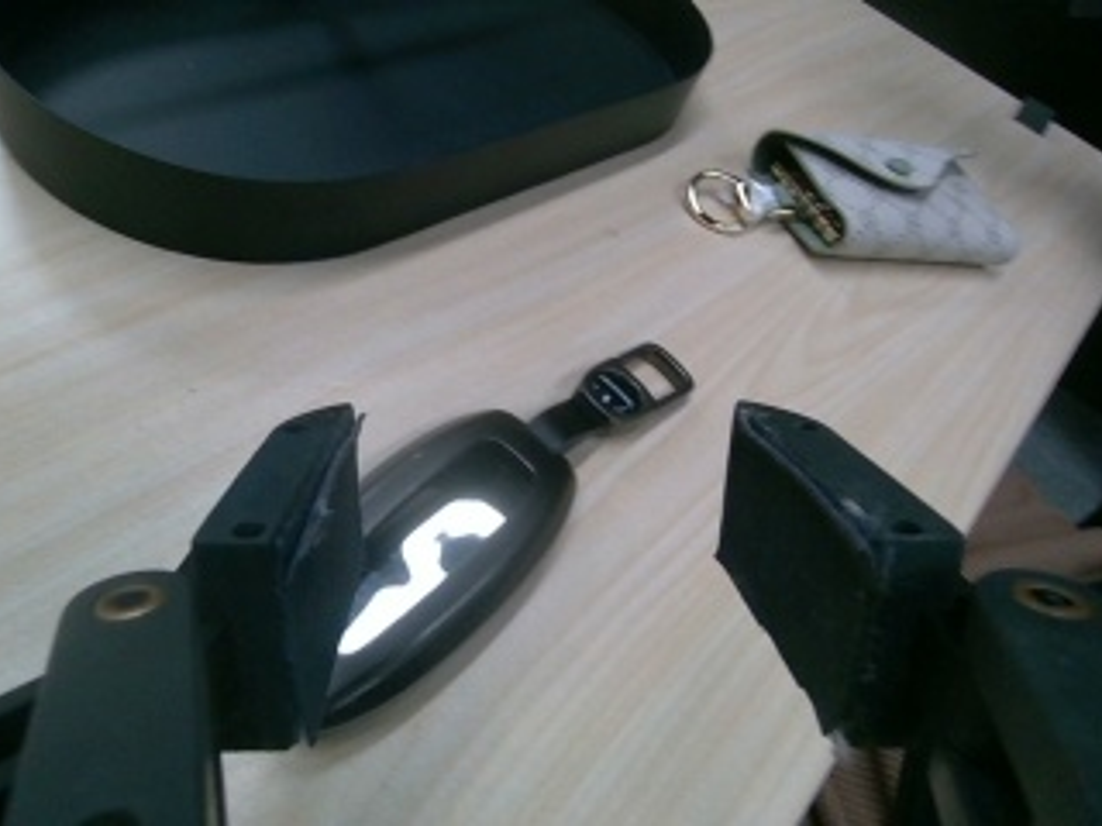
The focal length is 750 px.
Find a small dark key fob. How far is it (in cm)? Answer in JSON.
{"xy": [470, 493], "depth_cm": 17.0}
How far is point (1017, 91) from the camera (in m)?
0.502
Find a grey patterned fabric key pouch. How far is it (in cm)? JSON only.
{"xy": [869, 197], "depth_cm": 29.2}
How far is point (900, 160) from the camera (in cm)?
31.3
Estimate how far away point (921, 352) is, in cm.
27.8
